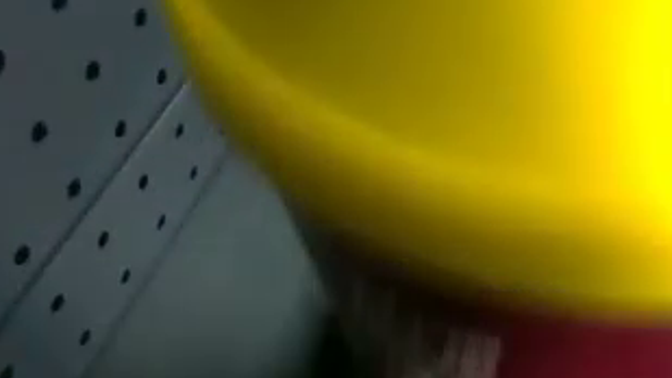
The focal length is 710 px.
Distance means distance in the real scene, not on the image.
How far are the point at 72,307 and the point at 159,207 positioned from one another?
0.05 m

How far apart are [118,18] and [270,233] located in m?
0.10

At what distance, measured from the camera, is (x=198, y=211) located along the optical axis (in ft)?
0.97

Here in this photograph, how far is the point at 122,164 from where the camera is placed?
0.842 ft

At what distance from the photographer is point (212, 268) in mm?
279

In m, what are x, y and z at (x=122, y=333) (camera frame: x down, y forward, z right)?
(0.052, 0.264, -0.074)

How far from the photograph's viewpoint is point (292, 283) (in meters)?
0.27

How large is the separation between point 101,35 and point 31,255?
0.07m

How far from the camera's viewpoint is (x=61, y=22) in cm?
21.9

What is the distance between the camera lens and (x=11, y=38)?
204mm

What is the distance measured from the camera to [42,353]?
0.24m

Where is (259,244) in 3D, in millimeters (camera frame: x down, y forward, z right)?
(22, 284, -28)

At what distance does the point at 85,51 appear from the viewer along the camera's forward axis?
0.23 metres

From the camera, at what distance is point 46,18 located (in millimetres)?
213

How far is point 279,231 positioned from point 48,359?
92 mm

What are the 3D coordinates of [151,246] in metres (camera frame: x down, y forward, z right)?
(0.022, 0.278, -0.067)
